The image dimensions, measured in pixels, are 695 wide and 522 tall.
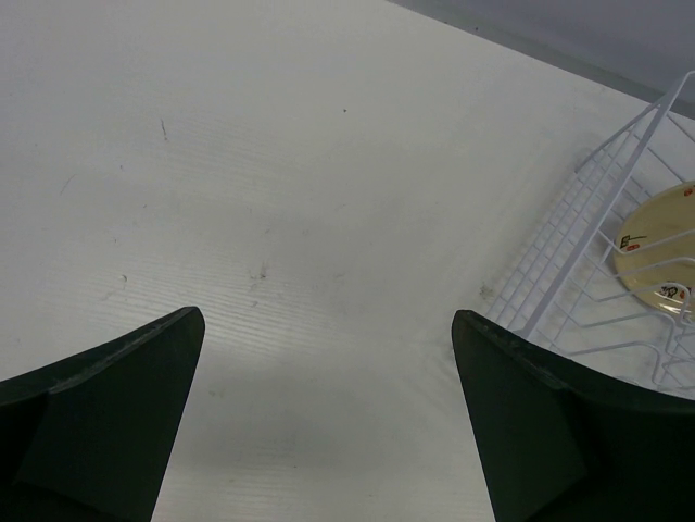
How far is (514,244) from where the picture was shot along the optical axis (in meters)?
0.39

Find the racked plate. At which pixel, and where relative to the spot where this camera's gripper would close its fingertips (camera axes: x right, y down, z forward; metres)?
(660, 251), offset (0.284, -0.031, 0.218)

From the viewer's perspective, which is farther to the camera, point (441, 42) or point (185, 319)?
point (441, 42)

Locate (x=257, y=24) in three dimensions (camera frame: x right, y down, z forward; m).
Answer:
(-0.072, -0.206, 0.357)

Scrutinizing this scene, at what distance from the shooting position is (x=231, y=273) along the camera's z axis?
1.030 feet

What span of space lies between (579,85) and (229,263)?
406 mm

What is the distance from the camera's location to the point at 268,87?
0.35 metres

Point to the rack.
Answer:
(588, 261)

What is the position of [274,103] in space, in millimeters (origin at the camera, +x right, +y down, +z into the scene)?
(-57, -135, 348)

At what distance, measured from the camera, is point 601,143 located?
440 mm

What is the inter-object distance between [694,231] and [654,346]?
12.2cm

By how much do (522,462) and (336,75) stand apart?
34.9 cm

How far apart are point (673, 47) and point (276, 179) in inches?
17.73

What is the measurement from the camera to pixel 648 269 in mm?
374

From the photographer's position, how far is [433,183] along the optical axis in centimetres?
37.5

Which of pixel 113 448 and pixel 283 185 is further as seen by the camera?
pixel 283 185

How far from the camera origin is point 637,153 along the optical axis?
300 millimetres

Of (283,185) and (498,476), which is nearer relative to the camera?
(498,476)

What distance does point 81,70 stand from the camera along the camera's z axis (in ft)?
1.02
